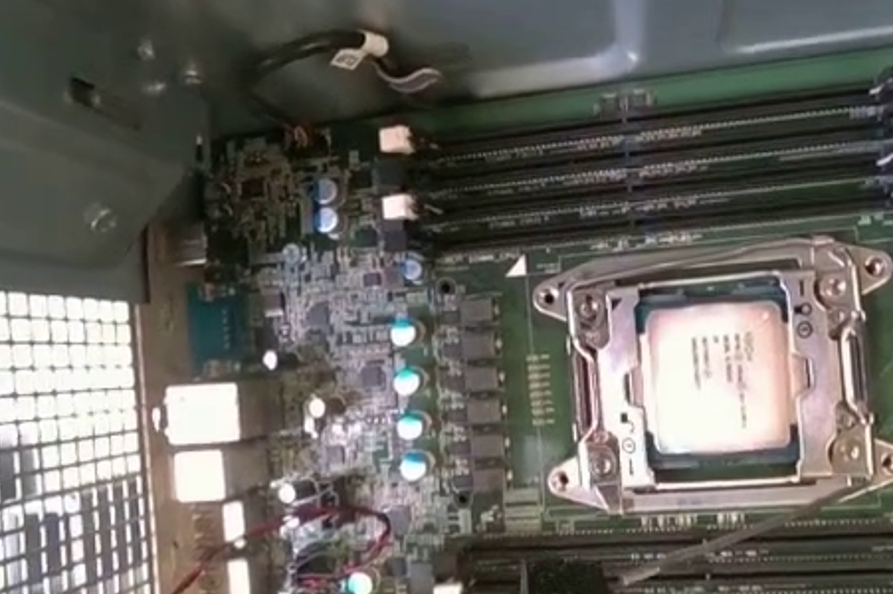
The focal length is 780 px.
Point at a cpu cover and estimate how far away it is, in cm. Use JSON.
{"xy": [838, 387], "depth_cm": 21.7}
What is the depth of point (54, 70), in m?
0.161
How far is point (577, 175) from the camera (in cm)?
23.7
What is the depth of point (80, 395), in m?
0.202
